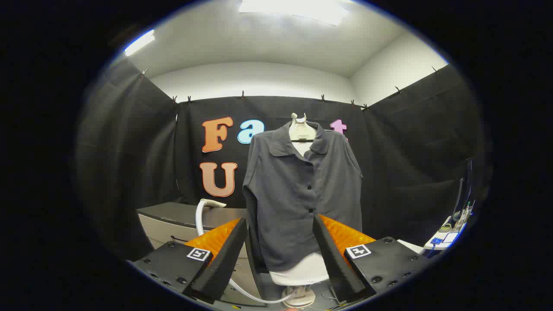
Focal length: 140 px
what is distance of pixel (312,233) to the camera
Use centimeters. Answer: About 44.9 centimeters.
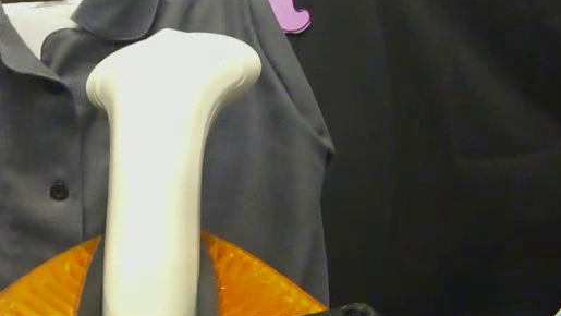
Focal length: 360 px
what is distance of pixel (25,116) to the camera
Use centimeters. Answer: About 22.5 centimeters.
